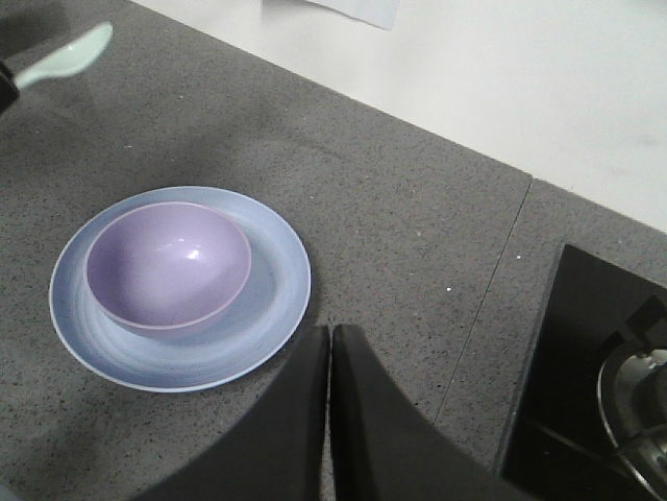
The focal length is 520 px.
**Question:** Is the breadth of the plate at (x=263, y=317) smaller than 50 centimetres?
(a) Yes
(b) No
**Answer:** (a) Yes

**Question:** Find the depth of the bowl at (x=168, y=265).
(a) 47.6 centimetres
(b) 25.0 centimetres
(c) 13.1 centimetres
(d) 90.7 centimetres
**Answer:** (a) 47.6 centimetres

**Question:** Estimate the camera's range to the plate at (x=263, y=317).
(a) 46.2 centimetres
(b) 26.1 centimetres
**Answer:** (a) 46.2 centimetres

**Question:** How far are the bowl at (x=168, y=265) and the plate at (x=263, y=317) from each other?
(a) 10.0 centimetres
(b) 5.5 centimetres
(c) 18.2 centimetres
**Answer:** (a) 10.0 centimetres

